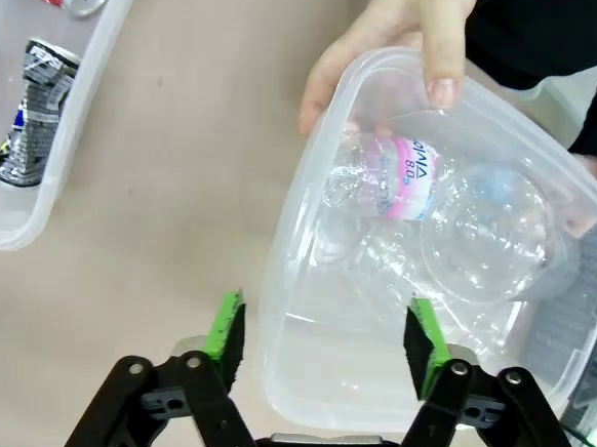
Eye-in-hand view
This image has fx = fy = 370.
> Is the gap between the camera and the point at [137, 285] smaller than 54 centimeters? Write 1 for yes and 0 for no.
1
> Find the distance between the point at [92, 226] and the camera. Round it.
I'd estimate 28 centimeters.
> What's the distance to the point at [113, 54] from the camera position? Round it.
Estimated at 26 centimeters.
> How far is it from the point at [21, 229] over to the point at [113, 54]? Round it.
Looks like 17 centimeters.
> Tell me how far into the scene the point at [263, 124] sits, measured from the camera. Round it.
Close to 31 centimeters.
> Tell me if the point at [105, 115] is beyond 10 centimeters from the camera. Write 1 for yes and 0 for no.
1
